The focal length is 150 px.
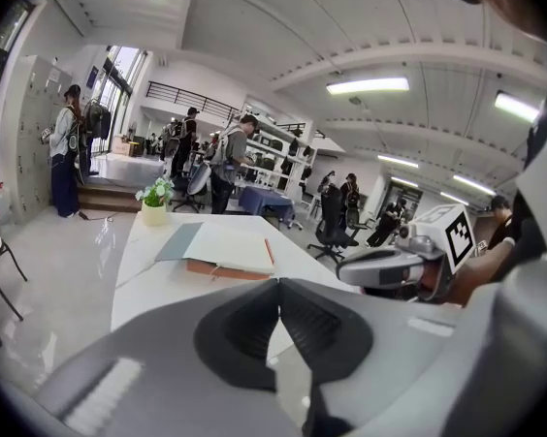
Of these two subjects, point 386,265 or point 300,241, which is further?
point 300,241

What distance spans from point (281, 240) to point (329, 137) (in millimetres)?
4602

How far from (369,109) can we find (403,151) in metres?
2.137

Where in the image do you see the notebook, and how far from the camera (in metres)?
(222, 248), 0.387 metres

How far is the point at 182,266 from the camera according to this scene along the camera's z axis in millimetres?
383

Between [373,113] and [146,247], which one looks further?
[373,113]

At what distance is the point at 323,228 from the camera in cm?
203.9

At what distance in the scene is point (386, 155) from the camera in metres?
3.484

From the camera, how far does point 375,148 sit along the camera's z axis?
13.080ft

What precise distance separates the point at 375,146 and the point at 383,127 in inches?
61.84

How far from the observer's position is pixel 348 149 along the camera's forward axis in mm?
4620

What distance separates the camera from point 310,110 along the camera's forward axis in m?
3.248

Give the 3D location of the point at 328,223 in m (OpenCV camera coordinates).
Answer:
(0.750, 0.071, 1.938)

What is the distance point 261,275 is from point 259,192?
1.970m

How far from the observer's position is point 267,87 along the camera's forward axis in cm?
246.5

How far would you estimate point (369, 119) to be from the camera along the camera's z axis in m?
2.627

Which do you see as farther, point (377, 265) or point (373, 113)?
point (373, 113)

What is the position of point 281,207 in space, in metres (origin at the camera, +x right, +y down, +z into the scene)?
(0.154, -0.199, 2.717)
